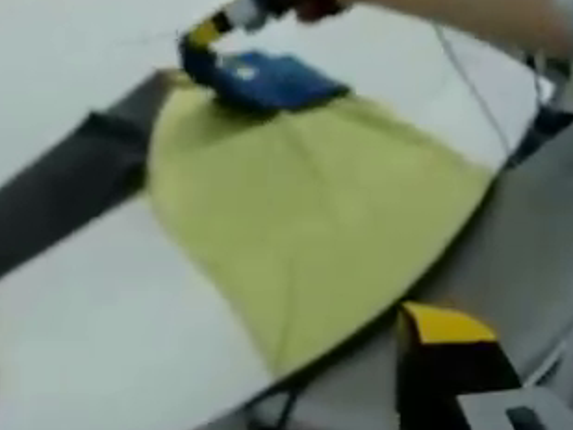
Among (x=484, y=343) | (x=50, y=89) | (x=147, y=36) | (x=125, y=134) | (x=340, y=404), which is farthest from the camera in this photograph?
(x=147, y=36)

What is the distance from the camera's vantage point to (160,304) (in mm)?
310

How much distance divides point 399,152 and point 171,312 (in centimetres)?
33.8

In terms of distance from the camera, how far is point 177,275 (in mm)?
331

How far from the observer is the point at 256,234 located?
37.2 centimetres

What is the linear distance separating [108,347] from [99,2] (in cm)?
79.1

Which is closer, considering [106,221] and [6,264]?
[6,264]

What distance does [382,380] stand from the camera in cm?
29.8

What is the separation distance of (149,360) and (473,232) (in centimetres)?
35.8

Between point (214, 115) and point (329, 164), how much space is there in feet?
0.519

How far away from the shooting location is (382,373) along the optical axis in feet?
0.992

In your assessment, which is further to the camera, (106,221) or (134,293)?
(106,221)

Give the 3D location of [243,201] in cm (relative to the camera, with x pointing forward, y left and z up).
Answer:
(39.8, 4.3, 1.4)

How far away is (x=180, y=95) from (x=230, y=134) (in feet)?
0.357

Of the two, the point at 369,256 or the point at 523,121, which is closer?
the point at 369,256

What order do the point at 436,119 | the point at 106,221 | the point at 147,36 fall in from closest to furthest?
the point at 106,221 → the point at 436,119 → the point at 147,36

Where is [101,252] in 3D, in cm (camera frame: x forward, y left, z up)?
(33.0, 16.5, -3.9)

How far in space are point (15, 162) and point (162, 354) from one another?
0.292 m

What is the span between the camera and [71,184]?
0.370 m

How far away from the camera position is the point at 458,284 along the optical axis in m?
0.371

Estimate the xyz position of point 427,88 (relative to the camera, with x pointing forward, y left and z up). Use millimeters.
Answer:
(627, -251, 203)

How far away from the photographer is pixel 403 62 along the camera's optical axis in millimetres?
684

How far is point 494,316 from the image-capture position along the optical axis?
0.350 metres
